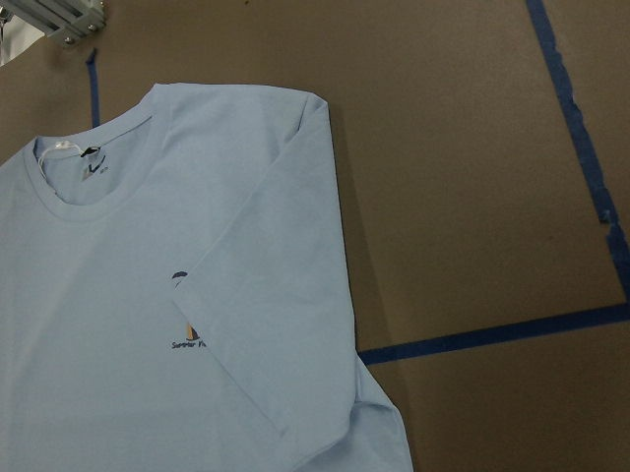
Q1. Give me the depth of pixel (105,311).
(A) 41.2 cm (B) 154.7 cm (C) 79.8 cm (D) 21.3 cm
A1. (A) 41.2 cm

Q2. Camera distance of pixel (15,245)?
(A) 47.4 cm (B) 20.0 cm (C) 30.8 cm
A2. (A) 47.4 cm

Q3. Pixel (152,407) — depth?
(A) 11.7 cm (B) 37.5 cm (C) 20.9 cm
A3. (B) 37.5 cm

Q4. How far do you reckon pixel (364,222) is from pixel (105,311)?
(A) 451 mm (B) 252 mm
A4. (B) 252 mm

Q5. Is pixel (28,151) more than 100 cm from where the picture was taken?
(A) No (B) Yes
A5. (A) No

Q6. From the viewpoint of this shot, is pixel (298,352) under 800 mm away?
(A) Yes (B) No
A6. (A) Yes

